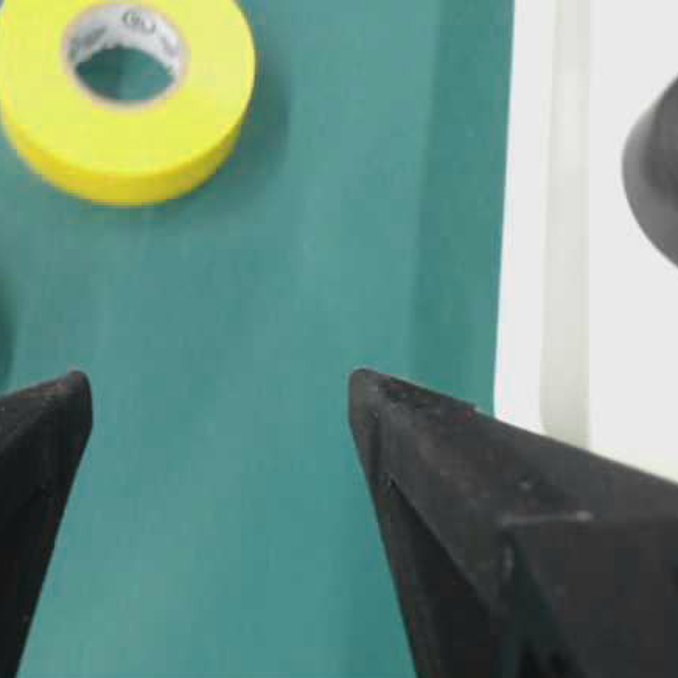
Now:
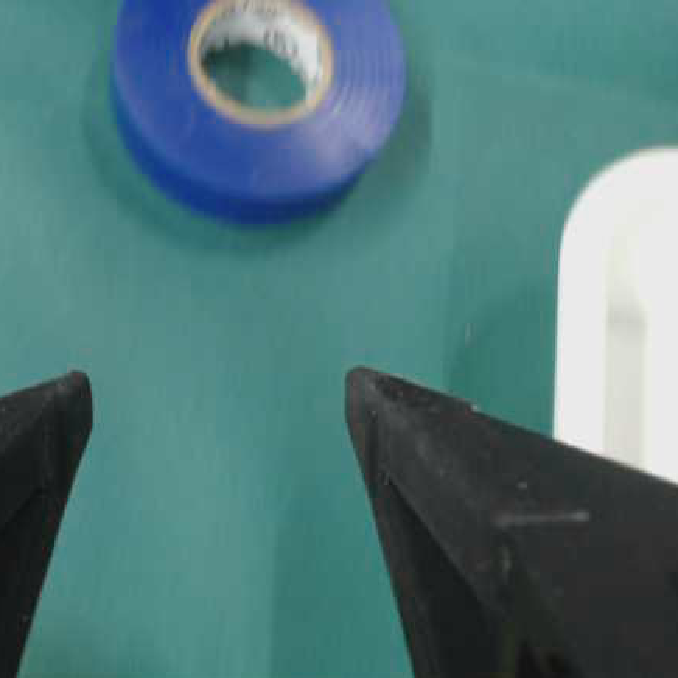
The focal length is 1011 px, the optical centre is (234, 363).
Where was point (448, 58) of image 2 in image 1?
out of view
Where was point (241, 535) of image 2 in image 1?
out of view
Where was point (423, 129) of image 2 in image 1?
out of view
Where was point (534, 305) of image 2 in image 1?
out of view
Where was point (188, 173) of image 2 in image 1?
out of view
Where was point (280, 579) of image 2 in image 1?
out of view
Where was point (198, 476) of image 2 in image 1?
out of view
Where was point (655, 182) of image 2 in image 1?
out of view
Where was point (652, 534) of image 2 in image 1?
on the gripper
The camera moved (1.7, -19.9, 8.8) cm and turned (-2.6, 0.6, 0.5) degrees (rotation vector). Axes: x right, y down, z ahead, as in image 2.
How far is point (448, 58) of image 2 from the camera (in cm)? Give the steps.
Match in image 1: out of view, so can't triangulate
Estimated depth ~ 28.6 cm
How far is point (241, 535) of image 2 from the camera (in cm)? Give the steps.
Match in image 1: out of view, so can't triangulate
Estimated depth ~ 23.9 cm
